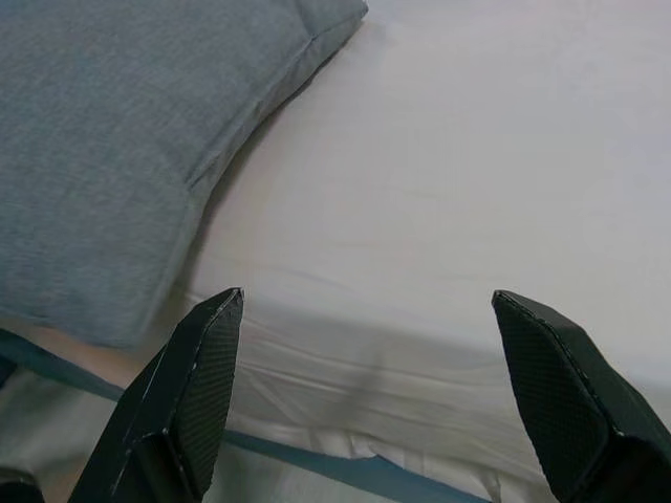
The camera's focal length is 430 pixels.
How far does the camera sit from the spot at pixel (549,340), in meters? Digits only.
0.084
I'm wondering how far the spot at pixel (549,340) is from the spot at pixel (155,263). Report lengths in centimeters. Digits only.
17.3
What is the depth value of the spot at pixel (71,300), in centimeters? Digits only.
17.4
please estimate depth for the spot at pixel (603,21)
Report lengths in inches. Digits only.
15.2
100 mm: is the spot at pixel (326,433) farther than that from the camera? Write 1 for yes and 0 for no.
1
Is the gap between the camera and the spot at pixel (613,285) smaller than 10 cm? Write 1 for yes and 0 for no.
0
